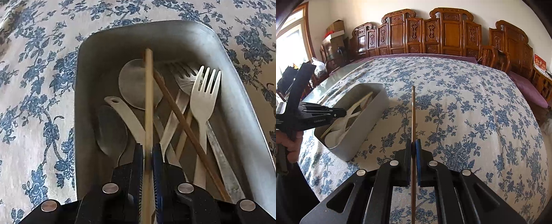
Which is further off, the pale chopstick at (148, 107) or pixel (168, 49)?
pixel (168, 49)
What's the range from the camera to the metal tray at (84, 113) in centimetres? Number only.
14.9
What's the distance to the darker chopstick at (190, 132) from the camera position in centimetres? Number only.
15.3
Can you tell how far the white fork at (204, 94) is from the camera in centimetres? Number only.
16.9
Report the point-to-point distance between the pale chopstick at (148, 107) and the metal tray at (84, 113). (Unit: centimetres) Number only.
4.9
